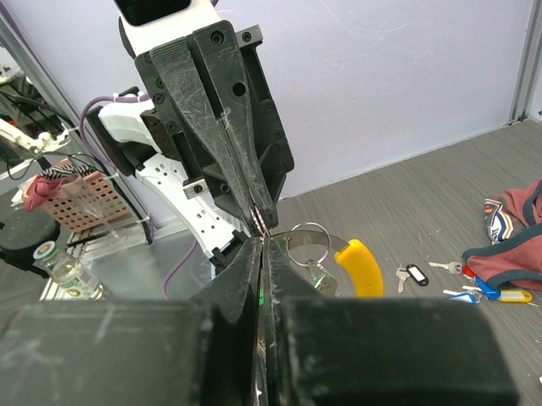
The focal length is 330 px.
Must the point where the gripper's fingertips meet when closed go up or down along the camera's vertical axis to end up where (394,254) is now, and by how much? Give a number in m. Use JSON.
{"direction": "down", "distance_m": 0.073}

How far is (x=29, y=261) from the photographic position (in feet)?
4.561

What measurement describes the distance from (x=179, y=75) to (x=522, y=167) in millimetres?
792

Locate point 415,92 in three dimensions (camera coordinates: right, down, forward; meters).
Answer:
(0.358, -0.274, 0.792)

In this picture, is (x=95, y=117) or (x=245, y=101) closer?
(x=245, y=101)

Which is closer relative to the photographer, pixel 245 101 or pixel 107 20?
pixel 245 101

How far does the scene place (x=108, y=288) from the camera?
0.791 meters

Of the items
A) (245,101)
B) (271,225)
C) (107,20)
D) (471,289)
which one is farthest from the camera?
(107,20)

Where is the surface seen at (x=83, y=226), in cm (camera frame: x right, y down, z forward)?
(-54.4, 5.8, 98.2)

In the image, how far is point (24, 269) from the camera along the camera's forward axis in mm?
1411

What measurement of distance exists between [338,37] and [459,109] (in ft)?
1.255

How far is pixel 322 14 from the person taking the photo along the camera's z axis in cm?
66.3

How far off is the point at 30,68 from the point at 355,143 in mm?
718

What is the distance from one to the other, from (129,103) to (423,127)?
2.352ft

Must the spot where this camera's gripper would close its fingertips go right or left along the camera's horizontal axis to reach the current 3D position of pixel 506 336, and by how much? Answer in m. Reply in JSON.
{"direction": "right", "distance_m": 0.026}

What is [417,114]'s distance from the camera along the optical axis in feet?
2.717

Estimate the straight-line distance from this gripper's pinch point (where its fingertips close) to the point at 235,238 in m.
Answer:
0.423

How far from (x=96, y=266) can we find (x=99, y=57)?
51.8cm

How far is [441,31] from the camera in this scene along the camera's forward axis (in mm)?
713

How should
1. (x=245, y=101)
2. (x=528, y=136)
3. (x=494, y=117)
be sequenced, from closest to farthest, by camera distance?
(x=245, y=101)
(x=528, y=136)
(x=494, y=117)

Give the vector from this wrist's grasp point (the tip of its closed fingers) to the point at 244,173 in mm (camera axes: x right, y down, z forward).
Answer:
(-9, -34, 16)

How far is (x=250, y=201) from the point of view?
16.0 centimetres

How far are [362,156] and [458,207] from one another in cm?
28.3

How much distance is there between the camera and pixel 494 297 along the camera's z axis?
0.516m

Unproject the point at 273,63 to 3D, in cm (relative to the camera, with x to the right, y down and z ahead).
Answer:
(1.6, -30.6, 71.0)

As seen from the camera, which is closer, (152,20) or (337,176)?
(152,20)

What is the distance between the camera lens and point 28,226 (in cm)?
145.0
